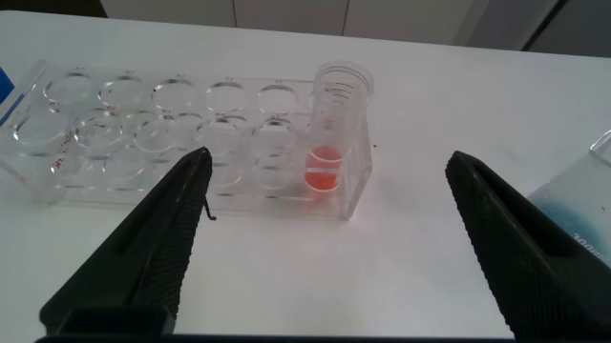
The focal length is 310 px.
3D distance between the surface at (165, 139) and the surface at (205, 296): 10.9 cm
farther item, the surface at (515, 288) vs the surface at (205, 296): the surface at (205, 296)
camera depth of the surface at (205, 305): 20.5 cm
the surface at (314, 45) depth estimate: 37.3 cm
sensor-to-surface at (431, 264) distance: 23.0 cm
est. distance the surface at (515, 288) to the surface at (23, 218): 30.3 cm
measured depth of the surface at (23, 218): 22.9 cm
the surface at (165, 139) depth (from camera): 20.5 cm
